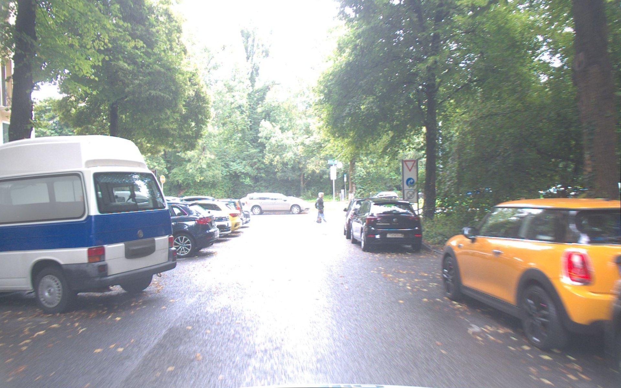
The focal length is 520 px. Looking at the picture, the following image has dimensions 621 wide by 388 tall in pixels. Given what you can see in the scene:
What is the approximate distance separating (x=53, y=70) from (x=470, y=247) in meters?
11.8

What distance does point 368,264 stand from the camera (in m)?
11.4

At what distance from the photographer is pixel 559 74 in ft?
41.9

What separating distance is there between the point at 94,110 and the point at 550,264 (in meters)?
22.4

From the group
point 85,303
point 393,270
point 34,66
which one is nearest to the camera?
point 85,303

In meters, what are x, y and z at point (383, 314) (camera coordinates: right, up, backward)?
(0.87, -1.49, -6.63)

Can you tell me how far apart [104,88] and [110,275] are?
47.2 feet

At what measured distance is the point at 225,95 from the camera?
67.0 metres

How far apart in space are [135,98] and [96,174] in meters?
13.6

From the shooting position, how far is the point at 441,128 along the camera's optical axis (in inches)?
850

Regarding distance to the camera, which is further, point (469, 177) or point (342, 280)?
point (469, 177)

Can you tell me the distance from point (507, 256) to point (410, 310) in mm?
1501

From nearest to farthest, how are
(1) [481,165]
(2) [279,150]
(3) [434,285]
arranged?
1. (3) [434,285]
2. (1) [481,165]
3. (2) [279,150]

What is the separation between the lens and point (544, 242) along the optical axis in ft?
17.7

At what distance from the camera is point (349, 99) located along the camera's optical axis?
67.2 ft

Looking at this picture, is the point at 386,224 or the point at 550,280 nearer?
the point at 550,280

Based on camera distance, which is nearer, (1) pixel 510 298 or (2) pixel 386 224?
(1) pixel 510 298

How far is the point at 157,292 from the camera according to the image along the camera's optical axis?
27.1 ft

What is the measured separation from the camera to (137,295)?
26.6 feet

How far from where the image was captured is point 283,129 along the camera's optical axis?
75349 mm

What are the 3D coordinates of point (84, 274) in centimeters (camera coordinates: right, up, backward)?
(-299, -102, -676)

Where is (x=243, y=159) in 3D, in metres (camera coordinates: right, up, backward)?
(-10.75, 4.39, -77.97)

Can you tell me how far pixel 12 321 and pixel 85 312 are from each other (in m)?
0.91
